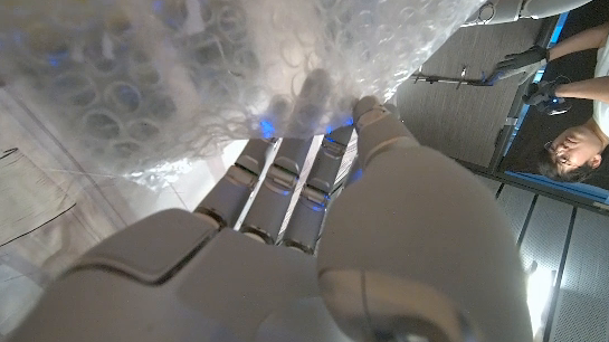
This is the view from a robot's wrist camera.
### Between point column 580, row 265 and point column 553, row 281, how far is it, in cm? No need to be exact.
21 cm.

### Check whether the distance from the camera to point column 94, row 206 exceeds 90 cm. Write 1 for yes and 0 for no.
0

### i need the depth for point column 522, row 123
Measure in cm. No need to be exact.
166 cm.

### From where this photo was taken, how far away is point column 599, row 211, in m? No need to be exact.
1.60 m.

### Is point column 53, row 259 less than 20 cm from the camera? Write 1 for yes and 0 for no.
0

